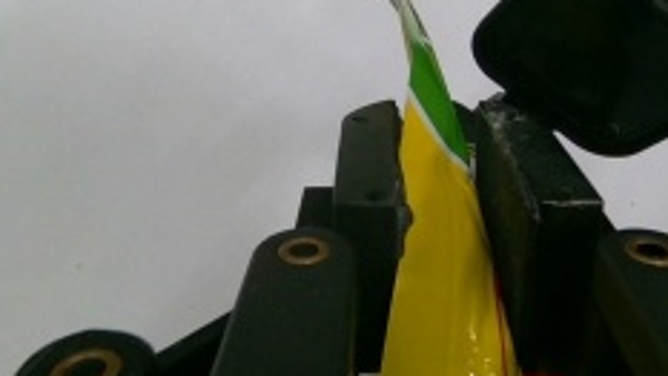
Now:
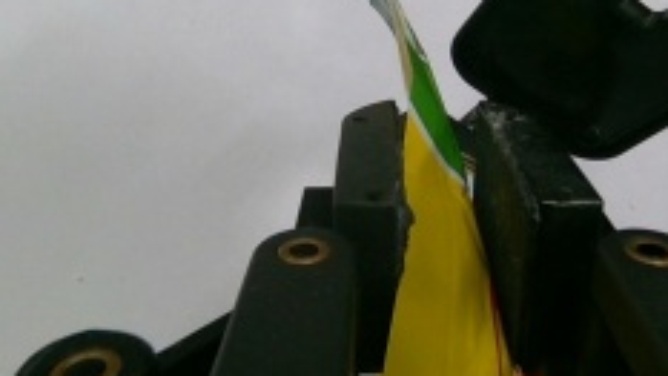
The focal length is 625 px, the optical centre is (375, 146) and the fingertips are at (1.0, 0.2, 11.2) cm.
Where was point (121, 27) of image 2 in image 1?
[121, 4]
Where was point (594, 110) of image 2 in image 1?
[616, 107]
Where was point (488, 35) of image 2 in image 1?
[513, 26]
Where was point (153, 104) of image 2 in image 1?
[154, 86]
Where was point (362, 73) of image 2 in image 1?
[367, 59]
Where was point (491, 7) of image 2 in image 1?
out of view
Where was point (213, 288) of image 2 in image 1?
[214, 278]
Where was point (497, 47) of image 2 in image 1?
[520, 38]
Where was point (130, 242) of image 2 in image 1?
[130, 228]
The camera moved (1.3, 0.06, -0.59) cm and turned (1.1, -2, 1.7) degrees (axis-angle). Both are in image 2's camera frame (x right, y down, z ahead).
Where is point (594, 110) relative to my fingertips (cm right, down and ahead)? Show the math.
In image 1: (616, 107)
Lens distortion: small
With the camera's turn undone = (616, 107) rotated by (-1.1, 2, -1.7) degrees = (640, 111)
Disparity in x = 640 - 594 = 46 px
Pixels from centre = 640 - 375 = 265 px
Depth = (focal length * move right - pixels from centre * move ahead) / disparity = (625 * 1.3 - 265 * (-0.59)) / 46 = (812.5 - (-156.35)) / 46 = 968.85 / 46 = 21.1 cm
Right of the camera = (x - centre x) * depth / focal length = (594 - 375) * 21.1 / 625 = 7.4 cm
Down from the camera = (y - centre y) * depth / focal length = (110 - 146) * 21.1 / 625 = -1.2 cm
Offset = (right, down, depth) - fingertips = (7.4, -1.2, 21.1) - (1.0, 0.2, 11.2) = (6.4, -1.4, 9.9) cm
Would the fingertips close on that exact spot? no
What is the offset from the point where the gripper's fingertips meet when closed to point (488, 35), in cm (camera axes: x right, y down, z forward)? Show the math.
In image 1: (513, 26)
Lens distortion: small
With the camera's turn undone = (513, 26) rotated by (-1.1, 2, -1.7) degrees = (532, 33)
Disparity in x = 532 - 488 = 44 px
Pixels from centre = 532 - 375 = 157 px
Depth = (focal length * move right - pixels from centre * move ahead) / disparity = (625 * 1.3 - 157 * (-0.59)) / 44 = (812.5 - (-92.63)) / 44 = 905.13 / 44 = 20.6 cm
Right of the camera = (x - centre x) * depth / focal length = (488 - 375) * 20.6 / 625 = 3.7 cm
Down from the camera = (y - centre y) * depth / focal length = (35 - 146) * 20.6 / 625 = -3.7 cm
Offset = (right, down, depth) - fingertips = (3.7, -3.7, 20.6) - (1.0, 0.2, 11.2) = (2.7, -3.9, 9.4) cm
Would the fingertips close on that exact spot? no
